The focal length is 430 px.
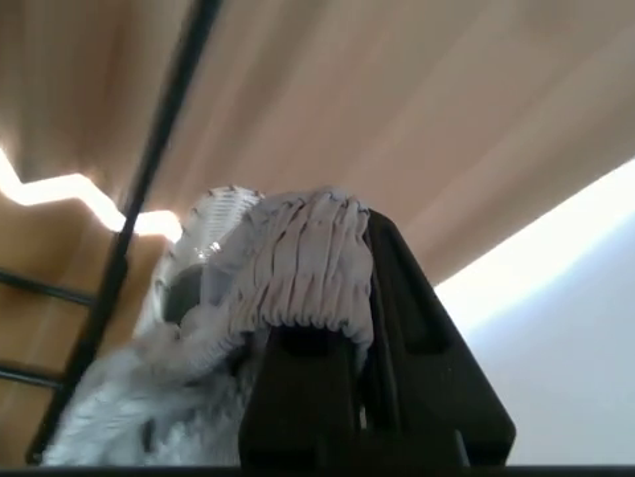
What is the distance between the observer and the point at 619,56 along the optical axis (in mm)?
647

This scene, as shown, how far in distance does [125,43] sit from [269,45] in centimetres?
20.5

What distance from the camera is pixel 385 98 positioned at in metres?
0.715

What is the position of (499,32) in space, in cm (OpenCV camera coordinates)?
(27.1, -30.6, 62.6)

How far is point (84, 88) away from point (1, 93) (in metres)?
0.125

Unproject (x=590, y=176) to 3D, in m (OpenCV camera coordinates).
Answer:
(0.473, -0.106, 0.727)

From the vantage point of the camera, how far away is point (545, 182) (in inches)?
30.99

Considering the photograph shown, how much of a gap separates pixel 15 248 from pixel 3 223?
53 mm

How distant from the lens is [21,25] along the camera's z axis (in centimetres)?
57.7

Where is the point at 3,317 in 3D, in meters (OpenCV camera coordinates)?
(-0.487, 0.122, 0.649)

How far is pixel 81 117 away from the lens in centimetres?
69.4

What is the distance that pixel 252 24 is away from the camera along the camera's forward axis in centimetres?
60.2

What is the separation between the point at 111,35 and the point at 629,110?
0.810 metres

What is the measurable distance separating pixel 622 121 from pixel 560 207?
16.9 centimetres

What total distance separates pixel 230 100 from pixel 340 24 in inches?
8.32

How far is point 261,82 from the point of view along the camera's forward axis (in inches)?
26.83

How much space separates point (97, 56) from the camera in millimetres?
613

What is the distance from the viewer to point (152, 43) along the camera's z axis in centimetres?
61.2
